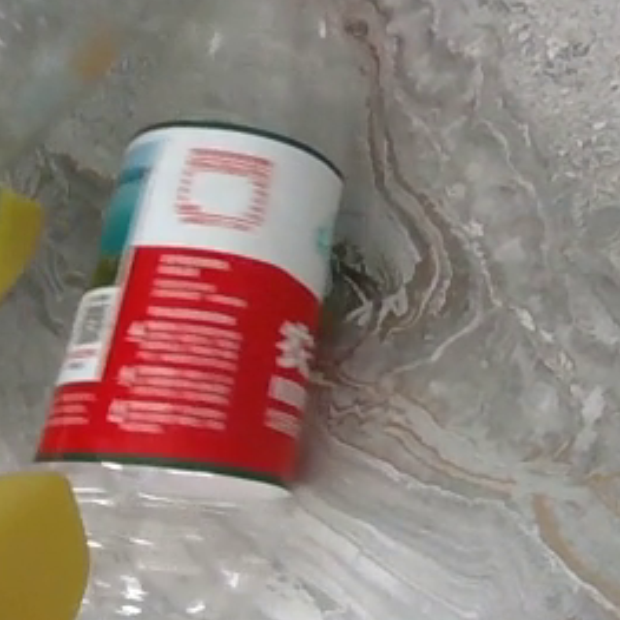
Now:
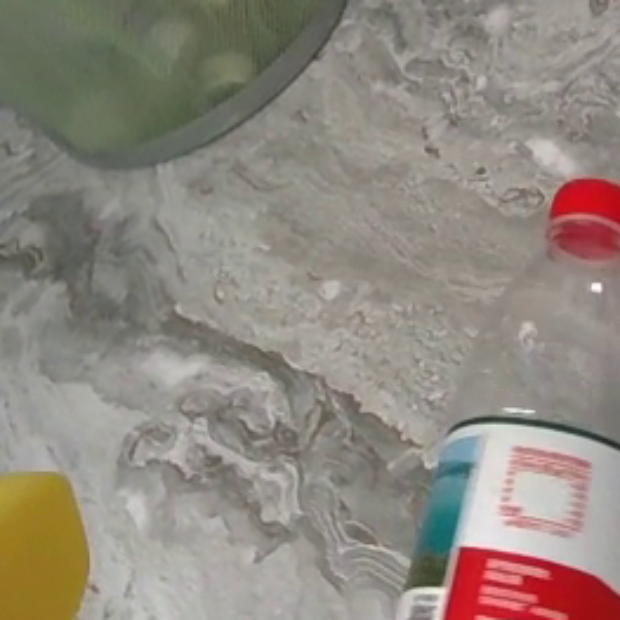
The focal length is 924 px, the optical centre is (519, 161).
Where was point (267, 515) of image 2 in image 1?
hidden
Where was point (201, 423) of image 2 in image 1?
out of view
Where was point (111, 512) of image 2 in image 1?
out of view
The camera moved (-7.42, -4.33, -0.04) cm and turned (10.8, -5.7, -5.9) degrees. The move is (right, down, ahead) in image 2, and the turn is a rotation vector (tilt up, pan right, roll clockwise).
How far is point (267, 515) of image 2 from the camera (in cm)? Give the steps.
In image 1: hidden, so can't triangulate
Estimated depth ~ 34.4 cm
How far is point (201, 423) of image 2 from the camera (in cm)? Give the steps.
In image 1: out of view, so can't triangulate
Estimated depth ~ 38.4 cm
